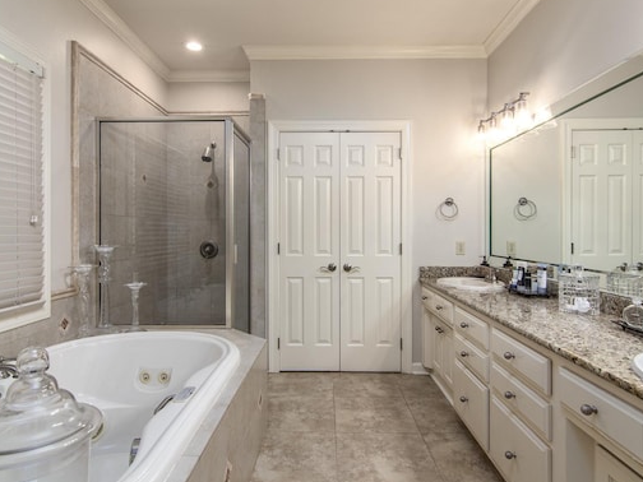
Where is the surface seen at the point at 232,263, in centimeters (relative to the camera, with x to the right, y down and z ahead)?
(-65, 16, 246)

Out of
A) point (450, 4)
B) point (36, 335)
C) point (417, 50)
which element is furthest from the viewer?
point (417, 50)

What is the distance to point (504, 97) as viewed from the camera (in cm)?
258

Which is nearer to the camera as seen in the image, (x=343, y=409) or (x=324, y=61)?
(x=343, y=409)

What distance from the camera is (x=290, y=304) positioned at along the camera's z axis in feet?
9.53

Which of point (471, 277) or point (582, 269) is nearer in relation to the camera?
point (582, 269)

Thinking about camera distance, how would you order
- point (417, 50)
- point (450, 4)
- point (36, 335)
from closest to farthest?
point (36, 335) < point (450, 4) < point (417, 50)

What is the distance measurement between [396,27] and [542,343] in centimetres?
239

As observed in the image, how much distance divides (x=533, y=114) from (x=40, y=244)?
3.07 m

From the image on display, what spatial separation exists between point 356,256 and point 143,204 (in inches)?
68.4

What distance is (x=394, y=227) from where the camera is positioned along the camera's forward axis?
289cm

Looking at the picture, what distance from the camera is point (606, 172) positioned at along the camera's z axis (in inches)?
63.7

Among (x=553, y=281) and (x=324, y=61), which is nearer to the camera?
(x=553, y=281)

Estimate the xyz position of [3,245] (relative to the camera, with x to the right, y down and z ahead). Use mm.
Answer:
(-1456, 19, 1532)

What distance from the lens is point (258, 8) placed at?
7.49ft

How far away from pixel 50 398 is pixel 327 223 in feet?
7.84

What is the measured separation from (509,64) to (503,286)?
1679mm

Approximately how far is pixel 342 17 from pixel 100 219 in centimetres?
221

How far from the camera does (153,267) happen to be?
2542 mm

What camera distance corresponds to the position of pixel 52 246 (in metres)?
1.86

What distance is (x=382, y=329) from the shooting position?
114 inches

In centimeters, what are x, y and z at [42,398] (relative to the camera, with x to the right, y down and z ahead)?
(-49, 27, 59)

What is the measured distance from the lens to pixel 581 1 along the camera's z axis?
1.78m
